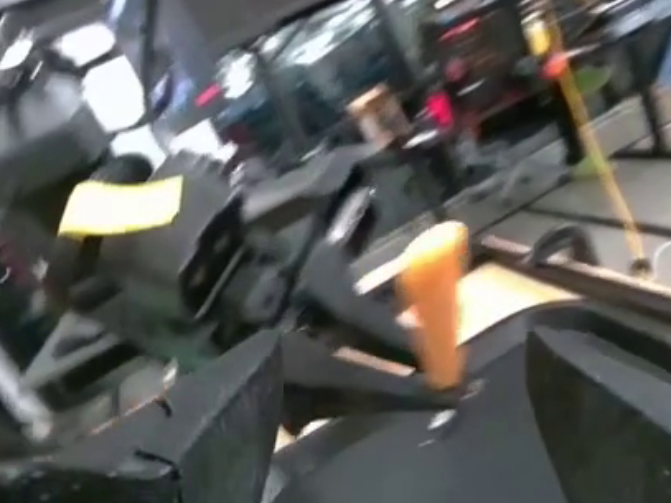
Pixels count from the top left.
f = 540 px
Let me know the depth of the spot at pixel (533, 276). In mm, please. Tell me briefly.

The z-distance from the camera to the spot at pixel (533, 276) is 574 millimetres.

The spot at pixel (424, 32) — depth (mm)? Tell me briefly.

The spot at pixel (424, 32) lies at roughly 2189 millimetres from the camera.

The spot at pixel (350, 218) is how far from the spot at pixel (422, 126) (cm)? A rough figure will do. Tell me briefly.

The spot at pixel (422, 126) and the spot at pixel (350, 218) are 231 centimetres apart.

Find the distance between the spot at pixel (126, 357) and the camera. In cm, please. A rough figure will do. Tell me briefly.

From where the picture was taken, the spot at pixel (126, 357) is about 95 centimetres away.

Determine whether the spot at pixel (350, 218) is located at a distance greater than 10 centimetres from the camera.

yes

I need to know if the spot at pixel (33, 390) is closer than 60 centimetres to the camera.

no

